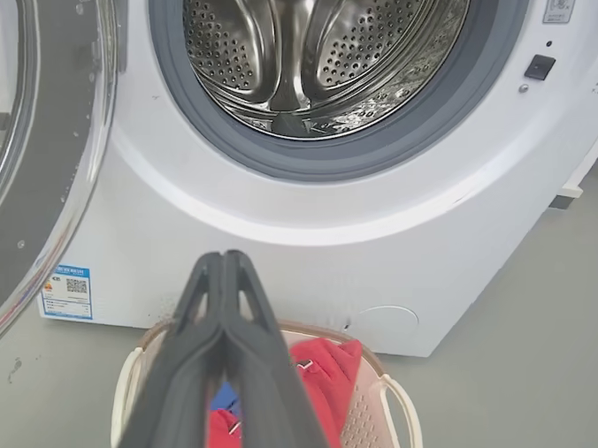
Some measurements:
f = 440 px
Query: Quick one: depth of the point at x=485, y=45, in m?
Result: 0.439 m
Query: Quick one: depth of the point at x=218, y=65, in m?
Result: 0.782 m
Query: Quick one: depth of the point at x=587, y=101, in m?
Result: 0.463 m
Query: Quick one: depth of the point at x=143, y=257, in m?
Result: 0.534 m
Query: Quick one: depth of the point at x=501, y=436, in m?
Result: 0.687 m
